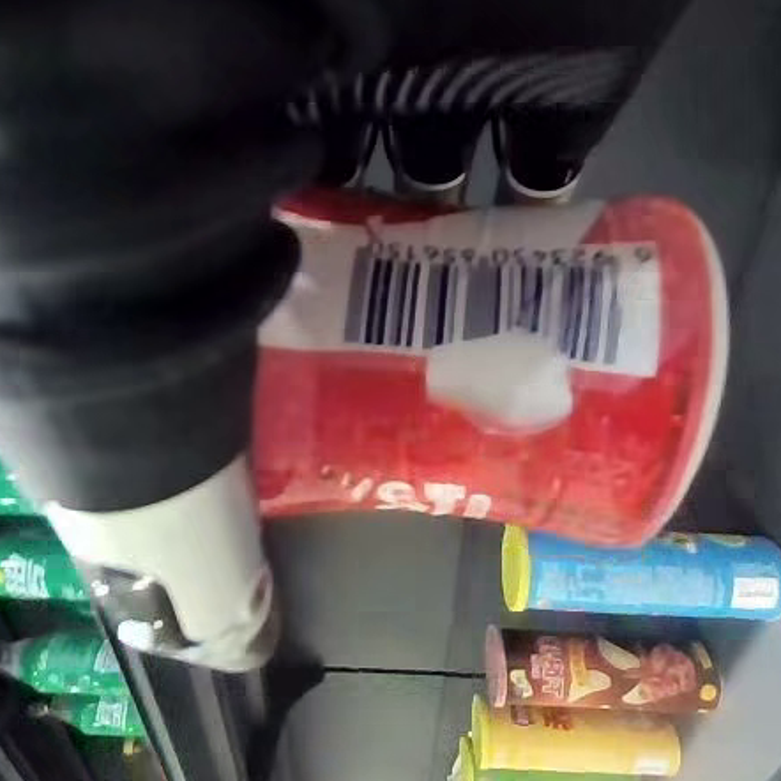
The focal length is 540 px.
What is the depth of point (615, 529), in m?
0.093
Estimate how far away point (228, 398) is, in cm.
6.3
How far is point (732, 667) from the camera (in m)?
0.390
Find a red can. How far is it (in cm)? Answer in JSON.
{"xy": [500, 357], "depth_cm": 8.7}
